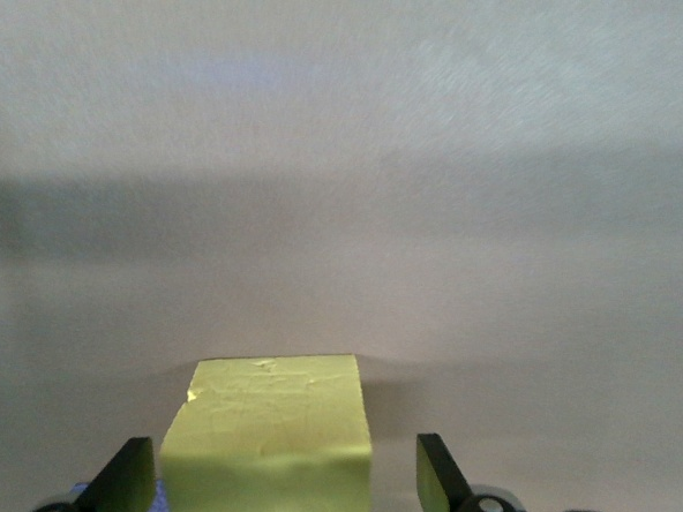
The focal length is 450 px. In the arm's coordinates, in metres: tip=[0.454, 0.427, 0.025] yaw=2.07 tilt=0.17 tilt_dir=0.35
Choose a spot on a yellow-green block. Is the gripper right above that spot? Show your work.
Yellow-green block: pixel (270, 456)
Where the gripper would land: (287, 441)
Error right in the picture ≈ -0.001 m
Error up in the picture ≈ 0.022 m (as if seen from straight overhead; perspective puts the point's pixel below the landing spot)
Picture right, in the arm's axes = (cos(yaw), sin(yaw)) = (cos(2.07), sin(2.07)) = (-0.479, 0.878)
Picture up, in the arm's axes = (-sin(yaw), cos(yaw)) = (-0.878, -0.479)
Move = error right × picture right + error up × picture up = -0.001 × (-0.479, 0.878) + 0.022 × (-0.878, -0.479) = (-0.019, -0.011) m
Goal = tip + move = (0.454, 0.427) + (-0.019, -0.011) = (0.435, 0.416) m
Length of the move = √((-0.019)² + (-0.011)²) = 0.022 m
Lined up (within 0.02 m)? 0.022 ≥ 0.02, so no
